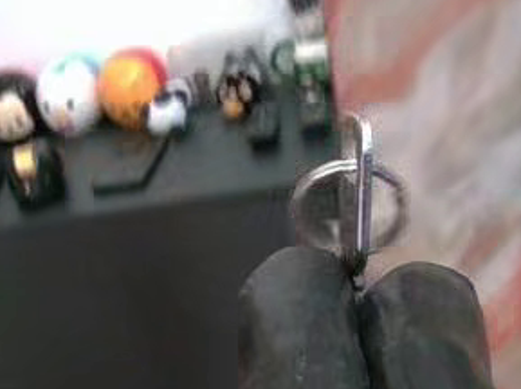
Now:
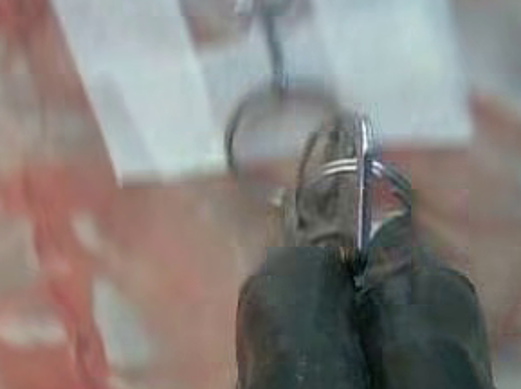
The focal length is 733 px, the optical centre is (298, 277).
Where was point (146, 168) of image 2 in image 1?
out of view
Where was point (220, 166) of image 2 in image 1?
out of view
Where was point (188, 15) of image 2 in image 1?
out of view
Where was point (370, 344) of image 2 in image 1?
on the gripper
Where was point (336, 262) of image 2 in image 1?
on the gripper
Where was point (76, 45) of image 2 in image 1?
out of view
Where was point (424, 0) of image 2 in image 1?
out of view
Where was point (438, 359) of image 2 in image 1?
on the gripper
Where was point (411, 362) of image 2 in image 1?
on the gripper
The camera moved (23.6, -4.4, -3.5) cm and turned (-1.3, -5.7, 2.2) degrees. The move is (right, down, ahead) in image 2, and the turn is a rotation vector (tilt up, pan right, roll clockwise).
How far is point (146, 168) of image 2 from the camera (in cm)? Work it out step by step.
Same point in image 1: out of view, so can't triangulate
Estimated depth ≈ 22.0 cm
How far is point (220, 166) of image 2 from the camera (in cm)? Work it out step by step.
Same point in image 1: out of view, so can't triangulate
Estimated depth ≈ 21.7 cm
